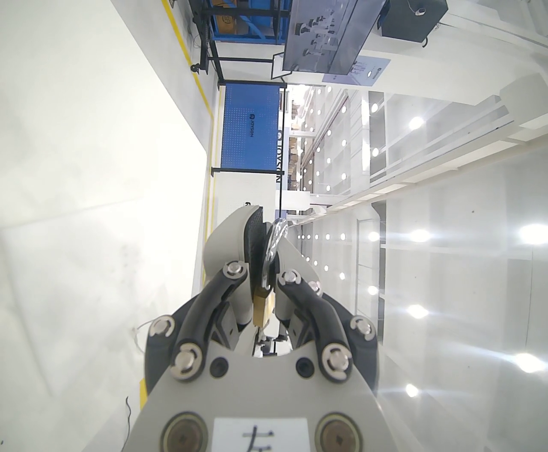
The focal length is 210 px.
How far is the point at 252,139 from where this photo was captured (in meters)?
3.227

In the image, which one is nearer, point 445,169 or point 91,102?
point 91,102

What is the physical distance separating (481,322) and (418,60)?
488.8cm

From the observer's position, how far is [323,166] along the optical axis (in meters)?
7.007

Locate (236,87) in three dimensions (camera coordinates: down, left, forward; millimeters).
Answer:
(-2207, 471, 3180)

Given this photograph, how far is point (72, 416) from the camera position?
0.740ft

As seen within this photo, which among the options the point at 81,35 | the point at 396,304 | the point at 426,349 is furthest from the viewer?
the point at 396,304

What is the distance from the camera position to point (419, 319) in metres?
4.685

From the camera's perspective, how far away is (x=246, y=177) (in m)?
3.260

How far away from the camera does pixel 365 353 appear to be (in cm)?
6.7

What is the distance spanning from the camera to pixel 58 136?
19.1 cm

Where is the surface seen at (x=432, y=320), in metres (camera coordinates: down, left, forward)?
(2.140, -3.808, 4.450)

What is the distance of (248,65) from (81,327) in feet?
11.666

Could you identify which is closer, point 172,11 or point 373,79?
point 172,11

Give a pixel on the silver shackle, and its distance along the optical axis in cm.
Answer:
[274, 241], 11.8 cm

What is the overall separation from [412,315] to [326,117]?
235.05 inches

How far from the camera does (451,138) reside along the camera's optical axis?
416.8 centimetres

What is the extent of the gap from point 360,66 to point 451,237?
411.8cm
